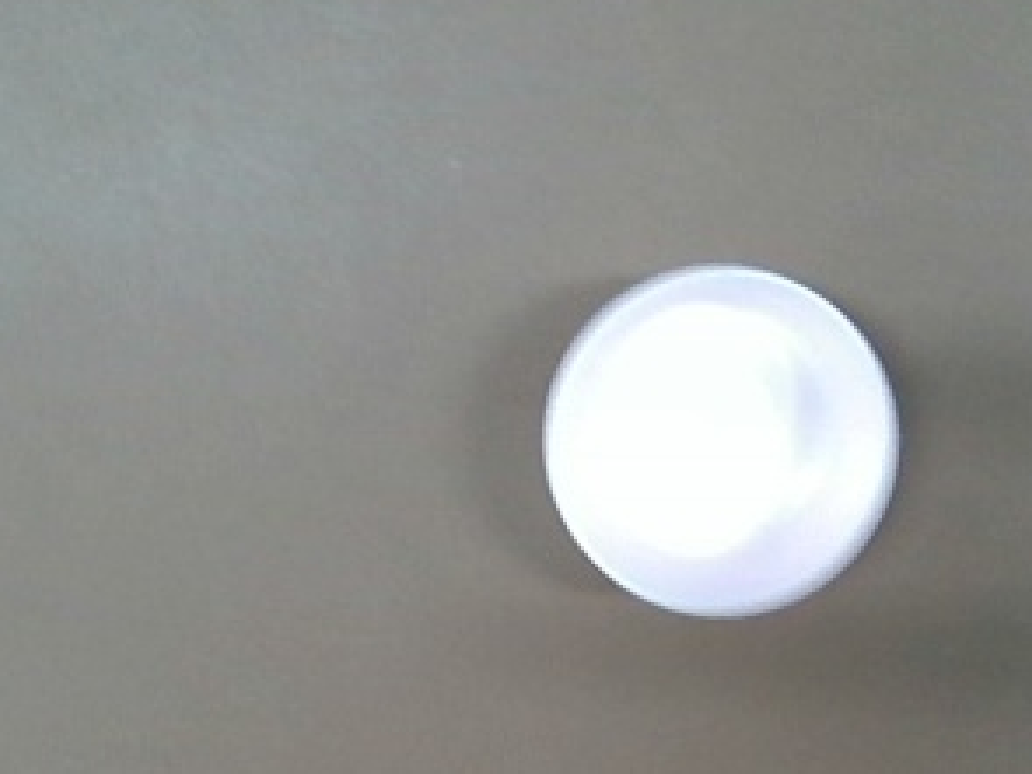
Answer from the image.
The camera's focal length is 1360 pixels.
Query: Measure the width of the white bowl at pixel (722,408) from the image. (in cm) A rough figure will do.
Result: Around 13 cm, I'd say.
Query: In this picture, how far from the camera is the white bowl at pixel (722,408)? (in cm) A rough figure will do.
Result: That's 49 cm.
